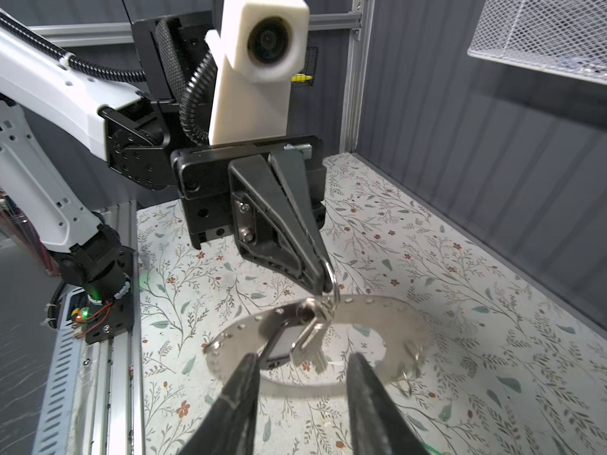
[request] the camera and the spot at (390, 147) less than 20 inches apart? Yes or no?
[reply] no
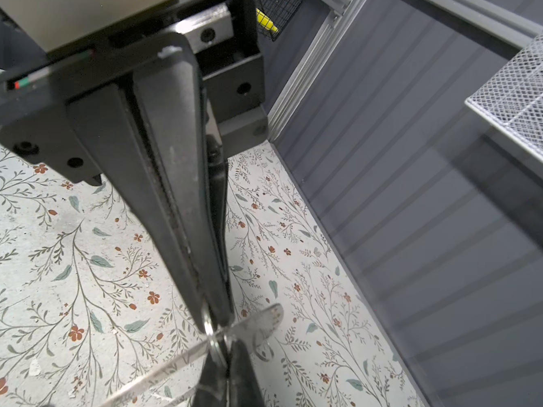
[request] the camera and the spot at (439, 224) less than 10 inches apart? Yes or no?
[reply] no
